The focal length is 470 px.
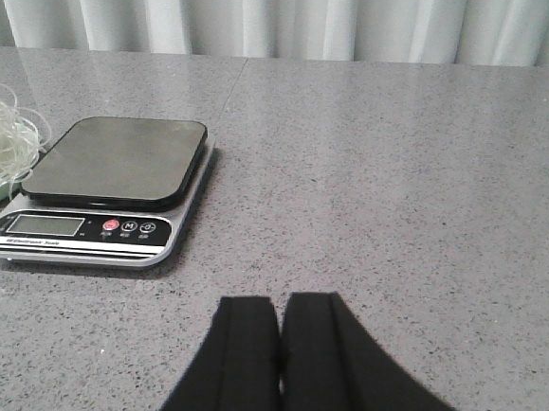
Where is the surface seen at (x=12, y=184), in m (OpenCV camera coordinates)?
(-0.229, -0.019, 0.409)

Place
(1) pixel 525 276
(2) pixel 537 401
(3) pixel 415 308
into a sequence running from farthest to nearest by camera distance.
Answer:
(1) pixel 525 276 > (3) pixel 415 308 > (2) pixel 537 401

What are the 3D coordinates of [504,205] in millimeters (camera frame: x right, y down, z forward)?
(209, 0, 429)

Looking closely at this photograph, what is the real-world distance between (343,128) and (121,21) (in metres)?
0.462

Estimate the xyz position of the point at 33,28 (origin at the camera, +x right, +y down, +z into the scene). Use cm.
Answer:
(-41.1, -30.2, 79.8)

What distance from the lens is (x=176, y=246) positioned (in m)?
0.380

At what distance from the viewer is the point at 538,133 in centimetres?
54.7

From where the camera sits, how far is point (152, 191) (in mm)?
381

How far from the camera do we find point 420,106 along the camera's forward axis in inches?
23.83

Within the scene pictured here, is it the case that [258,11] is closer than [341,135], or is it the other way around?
[341,135]

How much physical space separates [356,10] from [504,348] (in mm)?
573

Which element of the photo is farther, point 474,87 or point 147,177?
point 474,87

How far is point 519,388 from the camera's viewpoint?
279 millimetres

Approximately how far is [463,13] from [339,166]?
394 millimetres

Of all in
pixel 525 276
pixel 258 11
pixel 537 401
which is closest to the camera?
pixel 537 401

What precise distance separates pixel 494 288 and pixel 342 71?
0.456m

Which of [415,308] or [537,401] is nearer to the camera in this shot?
[537,401]

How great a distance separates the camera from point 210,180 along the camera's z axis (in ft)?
1.511

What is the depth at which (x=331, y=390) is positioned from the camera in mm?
78

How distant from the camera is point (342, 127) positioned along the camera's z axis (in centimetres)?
55.6

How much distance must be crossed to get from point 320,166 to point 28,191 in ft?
0.885

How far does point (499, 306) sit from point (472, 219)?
10.1 centimetres

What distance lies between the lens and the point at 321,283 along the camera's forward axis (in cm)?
34.7
